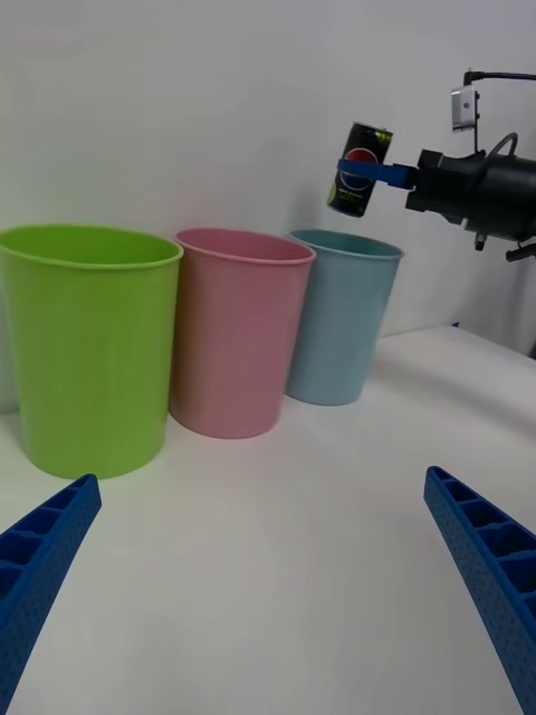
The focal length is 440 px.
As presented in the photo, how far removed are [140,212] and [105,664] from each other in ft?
1.454

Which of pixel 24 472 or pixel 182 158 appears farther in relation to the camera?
pixel 182 158

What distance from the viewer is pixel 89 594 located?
31.6 centimetres

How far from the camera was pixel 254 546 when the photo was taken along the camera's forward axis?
0.373m

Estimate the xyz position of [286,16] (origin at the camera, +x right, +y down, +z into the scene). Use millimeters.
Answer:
(24, -419, 530)

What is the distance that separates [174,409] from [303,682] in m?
0.319

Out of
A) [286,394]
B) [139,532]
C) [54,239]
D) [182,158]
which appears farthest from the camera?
[286,394]

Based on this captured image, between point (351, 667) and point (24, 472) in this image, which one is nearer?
point (351, 667)

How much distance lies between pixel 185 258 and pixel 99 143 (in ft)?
0.541

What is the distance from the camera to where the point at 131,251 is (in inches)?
18.78

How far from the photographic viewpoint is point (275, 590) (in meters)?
0.337

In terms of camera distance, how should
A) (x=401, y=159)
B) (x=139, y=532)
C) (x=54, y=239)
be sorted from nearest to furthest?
(x=139, y=532)
(x=54, y=239)
(x=401, y=159)

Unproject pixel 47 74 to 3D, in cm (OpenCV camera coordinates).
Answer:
(-21.2, -27.6, 42.0)

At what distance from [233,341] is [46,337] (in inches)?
6.94

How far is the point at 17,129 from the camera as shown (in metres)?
0.423

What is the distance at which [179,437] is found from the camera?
502mm

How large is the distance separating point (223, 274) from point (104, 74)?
0.244m

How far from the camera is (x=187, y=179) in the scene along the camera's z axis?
53.8 centimetres

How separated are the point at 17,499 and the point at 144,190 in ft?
1.164

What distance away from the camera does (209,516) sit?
0.397m

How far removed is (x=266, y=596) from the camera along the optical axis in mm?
332

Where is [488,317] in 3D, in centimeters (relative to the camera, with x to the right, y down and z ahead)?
(59.6, -11.3, 117.2)
